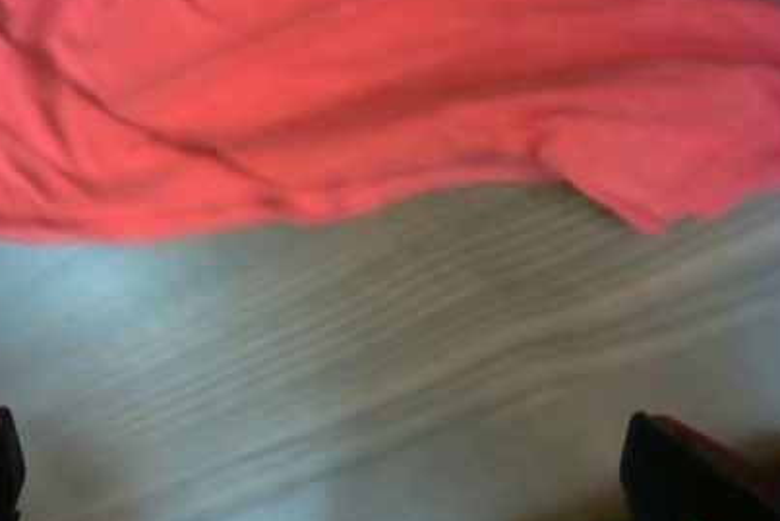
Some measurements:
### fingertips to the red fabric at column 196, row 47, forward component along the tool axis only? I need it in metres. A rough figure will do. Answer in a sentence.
In the pointing direction, the distance still to close between the jaws and the red fabric at column 196, row 47 is 0.32 m.

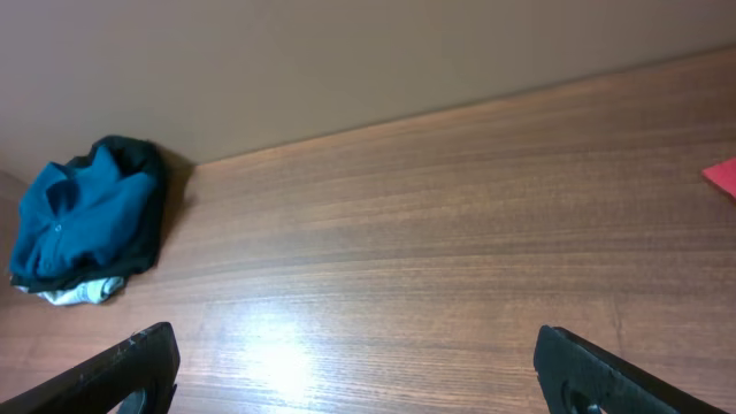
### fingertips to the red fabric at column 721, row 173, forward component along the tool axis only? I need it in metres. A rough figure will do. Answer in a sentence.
In the pointing direction, the distance still to close between the jaws and the red fabric at column 721, row 173 is 0.26 m.

